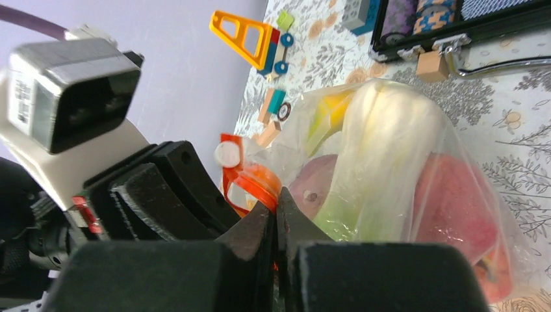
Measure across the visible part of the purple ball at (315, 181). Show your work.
Actual size ≈ 2.2 cm
Opposite edges: (301, 171), (328, 190)
Apparent size = sqrt((328 - 301)^2 + (190 - 171)^2) = 33 px
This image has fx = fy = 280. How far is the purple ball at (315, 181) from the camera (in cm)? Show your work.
Distance from the camera = focal length * actual size / apparent size = 280 * 2.2 / 33 = 18.7 cm
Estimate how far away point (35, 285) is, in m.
0.198
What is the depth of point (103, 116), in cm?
13.3
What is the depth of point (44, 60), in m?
0.100
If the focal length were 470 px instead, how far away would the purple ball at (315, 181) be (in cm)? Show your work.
Distance from the camera = focal length * actual size / apparent size = 470 * 2.2 / 33 = 31.3 cm
